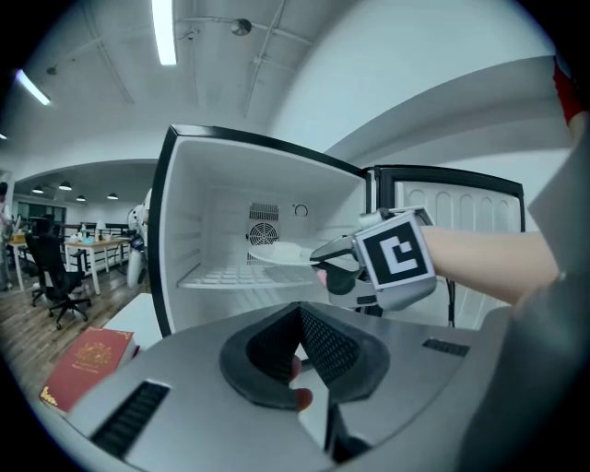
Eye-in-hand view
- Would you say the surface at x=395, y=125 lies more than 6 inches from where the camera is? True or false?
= true
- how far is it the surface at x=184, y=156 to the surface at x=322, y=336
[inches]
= 11.6
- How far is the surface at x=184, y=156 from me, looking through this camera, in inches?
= 6.8
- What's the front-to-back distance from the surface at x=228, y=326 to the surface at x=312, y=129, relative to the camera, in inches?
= 26.5
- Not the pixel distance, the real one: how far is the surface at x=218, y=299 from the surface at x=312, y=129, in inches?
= 38.7
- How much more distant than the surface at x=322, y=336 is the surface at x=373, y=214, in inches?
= 3.3
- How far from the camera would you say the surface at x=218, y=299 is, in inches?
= 14.4
